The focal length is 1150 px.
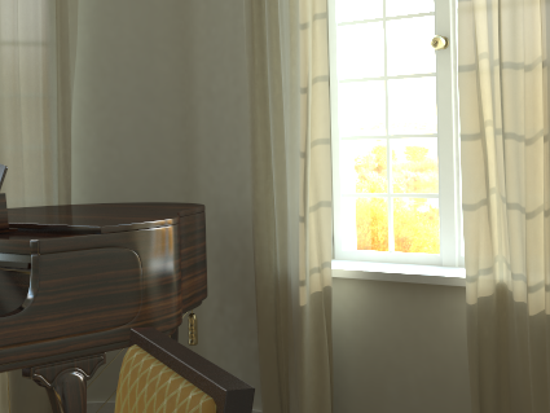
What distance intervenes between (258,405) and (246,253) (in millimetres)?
784

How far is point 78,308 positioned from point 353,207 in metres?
2.16

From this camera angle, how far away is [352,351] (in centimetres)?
551

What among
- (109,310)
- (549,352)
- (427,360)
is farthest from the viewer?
(427,360)

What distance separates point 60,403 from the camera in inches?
157

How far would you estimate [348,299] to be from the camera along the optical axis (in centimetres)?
551

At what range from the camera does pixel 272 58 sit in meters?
5.50

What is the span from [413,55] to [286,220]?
3.31ft

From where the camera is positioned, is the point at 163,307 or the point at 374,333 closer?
the point at 163,307

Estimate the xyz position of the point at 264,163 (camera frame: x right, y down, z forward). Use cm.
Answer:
(-5, -21, 556)

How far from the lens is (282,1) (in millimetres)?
5472

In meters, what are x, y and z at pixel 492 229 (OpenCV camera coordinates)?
(0.91, 0.10, 4.89)

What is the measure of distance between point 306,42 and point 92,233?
5.36ft

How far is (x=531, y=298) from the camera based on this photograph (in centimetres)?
463

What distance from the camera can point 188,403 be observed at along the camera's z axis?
1.87 metres

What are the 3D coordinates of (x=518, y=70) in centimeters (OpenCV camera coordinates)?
(97, -55, 464)

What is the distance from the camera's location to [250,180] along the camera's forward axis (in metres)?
5.56

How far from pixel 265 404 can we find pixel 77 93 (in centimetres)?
193

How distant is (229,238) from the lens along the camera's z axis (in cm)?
599

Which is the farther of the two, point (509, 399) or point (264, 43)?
point (264, 43)

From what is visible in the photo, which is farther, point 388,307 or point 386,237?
point 386,237

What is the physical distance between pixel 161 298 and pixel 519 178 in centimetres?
152

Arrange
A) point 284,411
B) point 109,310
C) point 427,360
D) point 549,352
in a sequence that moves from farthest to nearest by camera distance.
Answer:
point 284,411 > point 427,360 > point 549,352 > point 109,310
